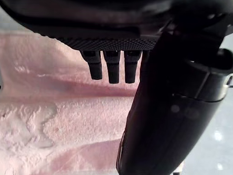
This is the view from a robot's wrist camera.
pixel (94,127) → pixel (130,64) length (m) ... 0.11
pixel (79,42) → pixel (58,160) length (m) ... 0.22
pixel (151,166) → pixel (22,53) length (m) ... 0.26
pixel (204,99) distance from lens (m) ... 0.04
